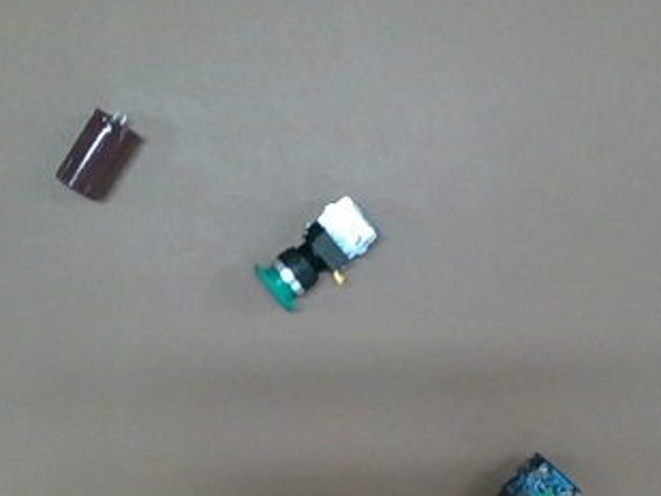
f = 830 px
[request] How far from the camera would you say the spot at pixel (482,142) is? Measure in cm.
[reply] 55.1 centimeters
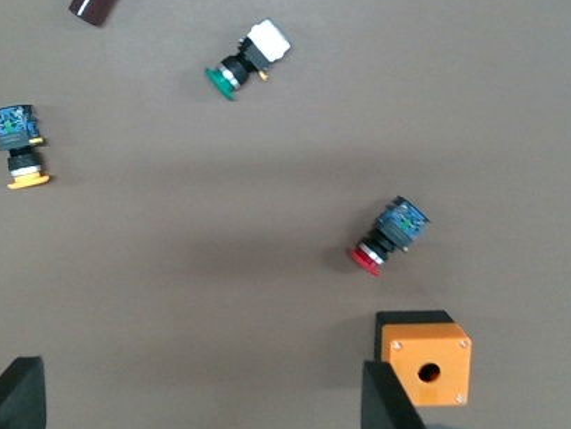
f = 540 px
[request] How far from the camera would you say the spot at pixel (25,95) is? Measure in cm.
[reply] 50.4 centimeters
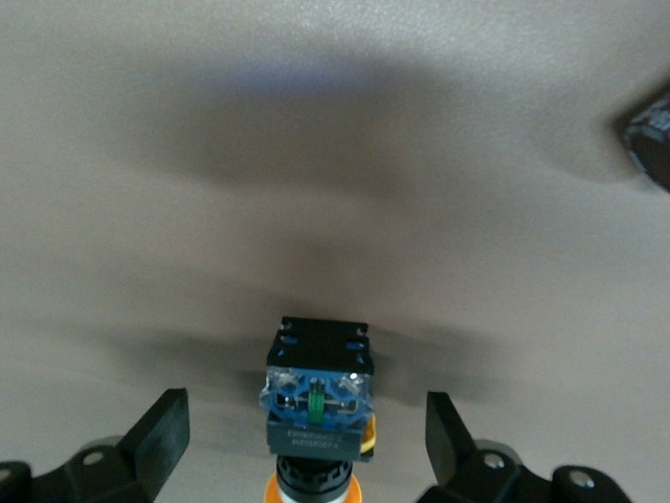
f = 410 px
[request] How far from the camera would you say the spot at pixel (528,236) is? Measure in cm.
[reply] 13.3 centimeters
